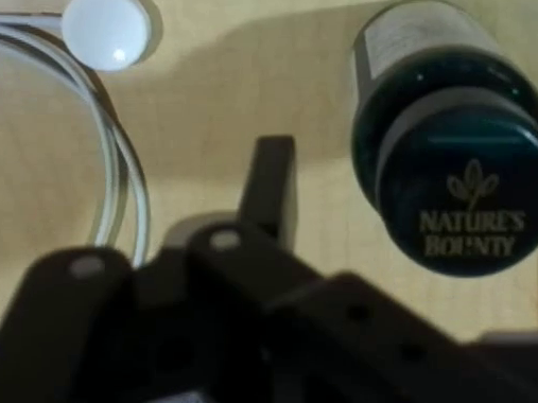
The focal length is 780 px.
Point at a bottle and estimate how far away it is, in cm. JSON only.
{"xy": [451, 140], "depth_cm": 16.0}
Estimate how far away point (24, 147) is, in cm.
27.1
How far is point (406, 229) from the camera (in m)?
0.17
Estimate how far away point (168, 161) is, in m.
0.27
